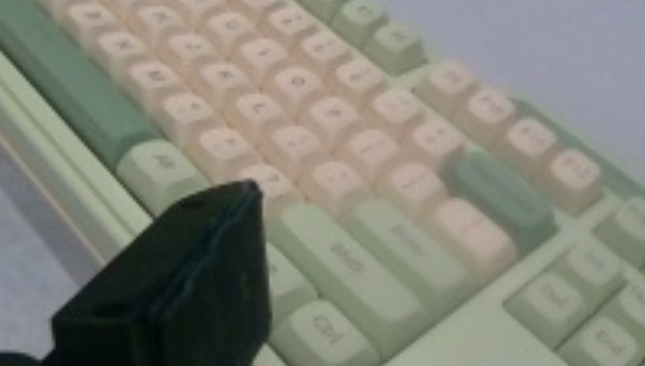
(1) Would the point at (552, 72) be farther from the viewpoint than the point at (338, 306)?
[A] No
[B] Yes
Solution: [B] Yes
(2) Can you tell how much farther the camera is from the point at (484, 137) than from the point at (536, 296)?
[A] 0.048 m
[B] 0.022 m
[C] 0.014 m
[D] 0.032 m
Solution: [A] 0.048 m
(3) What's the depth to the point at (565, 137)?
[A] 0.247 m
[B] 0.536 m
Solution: [A] 0.247 m
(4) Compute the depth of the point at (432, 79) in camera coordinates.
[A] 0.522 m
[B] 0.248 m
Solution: [B] 0.248 m
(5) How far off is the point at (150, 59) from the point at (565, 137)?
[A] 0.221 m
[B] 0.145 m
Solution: [B] 0.145 m
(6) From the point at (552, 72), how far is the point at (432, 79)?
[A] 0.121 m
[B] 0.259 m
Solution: [A] 0.121 m
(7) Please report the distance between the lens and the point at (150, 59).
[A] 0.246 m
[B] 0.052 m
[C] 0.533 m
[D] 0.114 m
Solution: [A] 0.246 m
